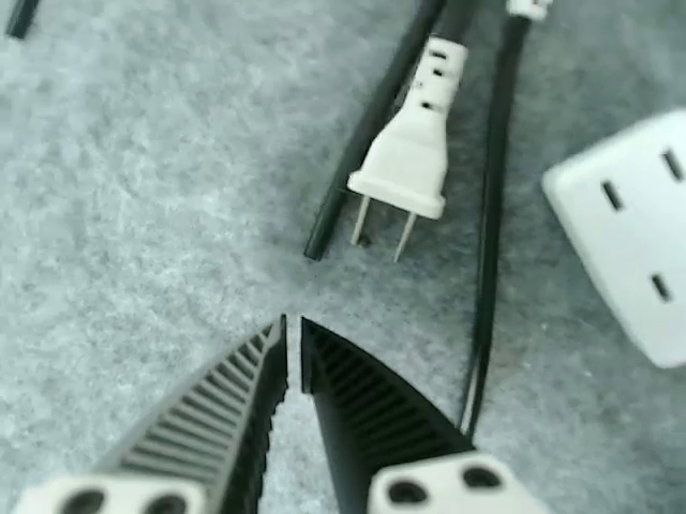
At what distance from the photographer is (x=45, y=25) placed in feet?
0.48

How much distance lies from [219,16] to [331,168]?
0.170 ft

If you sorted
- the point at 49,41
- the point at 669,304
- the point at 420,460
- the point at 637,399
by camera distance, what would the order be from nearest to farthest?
the point at 420,460 < the point at 669,304 < the point at 637,399 < the point at 49,41

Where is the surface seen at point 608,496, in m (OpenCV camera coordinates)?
(0.070, 0.063, 0.127)

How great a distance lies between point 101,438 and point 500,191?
0.15 meters

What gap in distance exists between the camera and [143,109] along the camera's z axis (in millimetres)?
143

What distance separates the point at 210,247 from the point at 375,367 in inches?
2.70

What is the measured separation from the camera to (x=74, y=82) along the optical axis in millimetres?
148

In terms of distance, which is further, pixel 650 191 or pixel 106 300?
pixel 106 300

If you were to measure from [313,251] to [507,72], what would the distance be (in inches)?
2.65

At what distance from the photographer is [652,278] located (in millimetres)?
100

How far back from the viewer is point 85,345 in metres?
0.16

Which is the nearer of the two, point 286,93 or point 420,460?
point 420,460

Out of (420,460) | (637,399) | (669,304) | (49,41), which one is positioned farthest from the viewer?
(49,41)

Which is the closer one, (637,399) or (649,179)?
(649,179)

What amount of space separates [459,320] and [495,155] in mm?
44

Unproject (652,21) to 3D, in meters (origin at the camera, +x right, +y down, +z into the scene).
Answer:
(0.071, -0.053, 0.110)

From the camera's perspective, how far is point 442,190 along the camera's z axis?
0.13 metres

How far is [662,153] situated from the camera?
95mm

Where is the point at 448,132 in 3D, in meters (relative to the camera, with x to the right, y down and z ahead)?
(0.028, -0.031, 0.124)

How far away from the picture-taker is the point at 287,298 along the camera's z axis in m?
0.14

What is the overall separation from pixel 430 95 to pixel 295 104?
3.9cm

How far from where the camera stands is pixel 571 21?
114 millimetres
